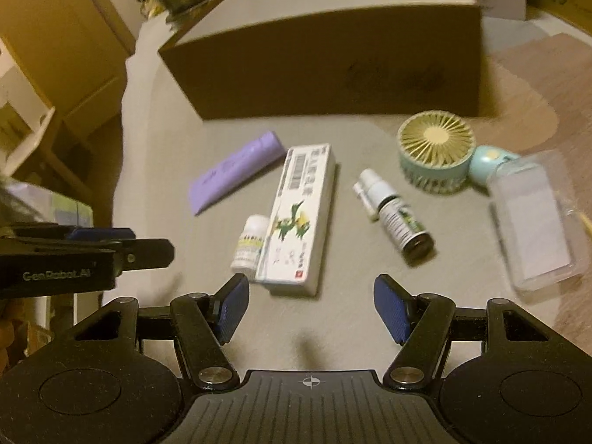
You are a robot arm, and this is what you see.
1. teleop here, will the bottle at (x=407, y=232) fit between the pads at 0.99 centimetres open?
No.
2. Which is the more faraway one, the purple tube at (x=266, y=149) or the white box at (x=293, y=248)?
The purple tube.
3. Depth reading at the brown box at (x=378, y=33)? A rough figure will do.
About 24 centimetres.
